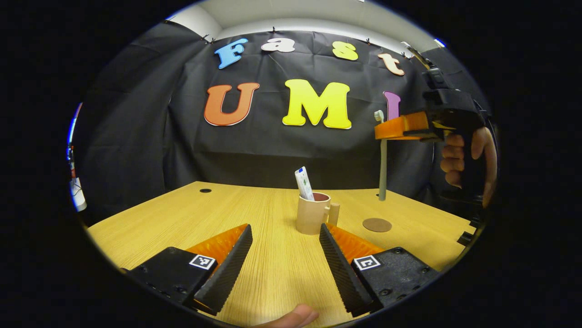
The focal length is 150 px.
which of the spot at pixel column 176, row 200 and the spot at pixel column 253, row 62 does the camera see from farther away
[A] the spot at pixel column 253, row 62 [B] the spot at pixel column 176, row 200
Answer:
A
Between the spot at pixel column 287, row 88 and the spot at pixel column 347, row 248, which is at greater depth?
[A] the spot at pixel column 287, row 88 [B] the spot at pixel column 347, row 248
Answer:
A
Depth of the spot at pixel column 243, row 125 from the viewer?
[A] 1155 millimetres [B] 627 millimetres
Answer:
B
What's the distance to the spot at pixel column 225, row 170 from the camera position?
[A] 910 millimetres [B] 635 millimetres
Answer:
B
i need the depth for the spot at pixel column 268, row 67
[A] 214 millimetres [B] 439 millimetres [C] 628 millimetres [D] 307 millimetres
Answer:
C
